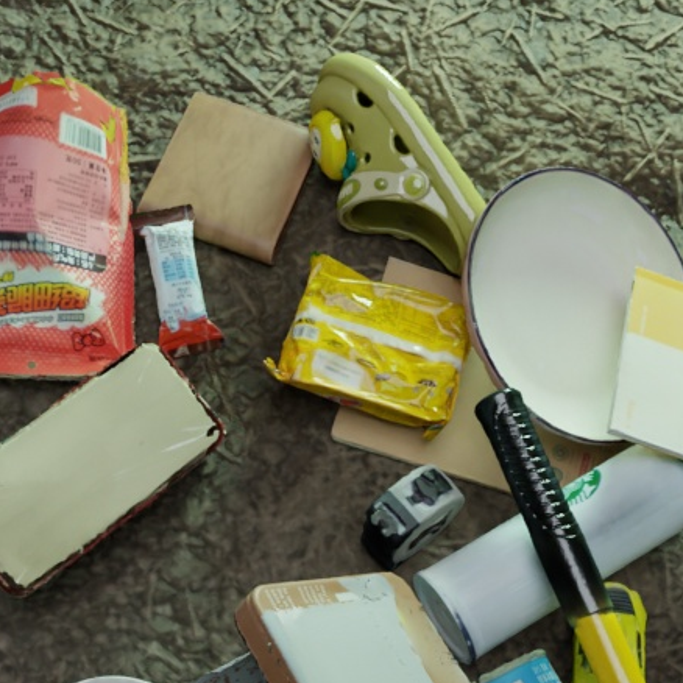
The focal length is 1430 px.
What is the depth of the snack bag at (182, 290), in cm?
97.2
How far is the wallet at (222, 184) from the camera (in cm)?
101.5
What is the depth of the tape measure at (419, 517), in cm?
91.9
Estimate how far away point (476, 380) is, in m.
0.986
